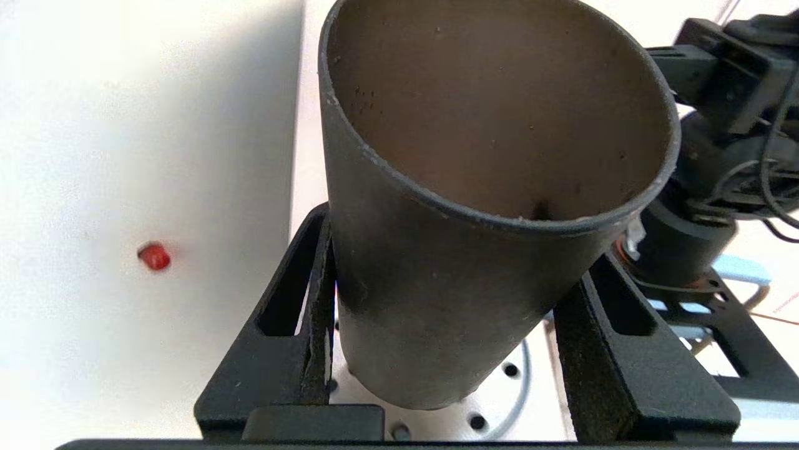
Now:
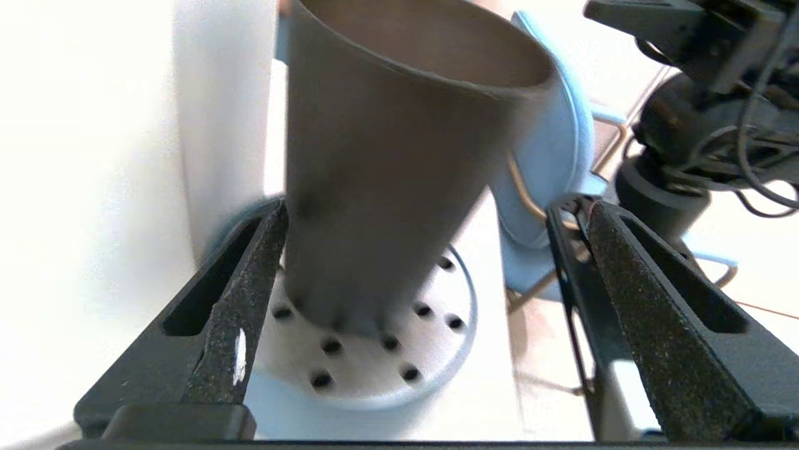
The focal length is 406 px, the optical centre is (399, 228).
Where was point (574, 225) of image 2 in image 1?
hidden
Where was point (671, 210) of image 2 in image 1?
[699, 239]
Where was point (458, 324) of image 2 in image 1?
[514, 371]
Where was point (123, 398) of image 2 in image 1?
on the gripper
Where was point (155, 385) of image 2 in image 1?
on the gripper
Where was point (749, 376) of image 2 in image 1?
on the gripper
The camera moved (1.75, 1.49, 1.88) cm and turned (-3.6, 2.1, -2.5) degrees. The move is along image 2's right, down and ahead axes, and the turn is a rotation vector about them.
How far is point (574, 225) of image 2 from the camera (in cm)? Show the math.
Same point in image 1: hidden, so can't triangulate
Depth by eye ≈ 44.1 cm
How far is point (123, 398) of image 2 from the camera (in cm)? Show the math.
Same point in image 1: it moves with the camera, so can't triangulate
Depth by eye ≈ 6.8 cm
